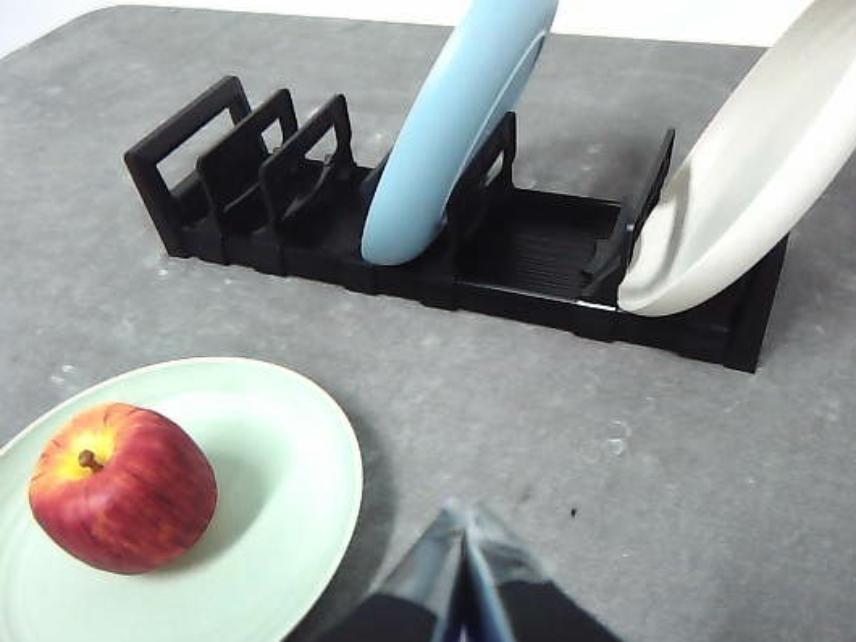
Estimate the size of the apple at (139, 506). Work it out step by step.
Actual size ≈ 7.5 cm
Edge pixels: (61, 428), (183, 550)
Size in the image = √((183 - 61)² + (550 - 428)²) = 173 px
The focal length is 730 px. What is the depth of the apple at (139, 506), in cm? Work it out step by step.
Distance from the camera = focal length · actual size / size in the image = 730 · 7.5 / 173 = 31.6 cm
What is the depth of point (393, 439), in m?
0.39
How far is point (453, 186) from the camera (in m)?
0.38
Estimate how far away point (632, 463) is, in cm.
36.0
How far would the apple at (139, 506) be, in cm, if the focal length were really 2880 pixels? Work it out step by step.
Distance from the camera = focal length · actual size / size in the image = 2880 · 7.5 / 173 = 124.9 cm
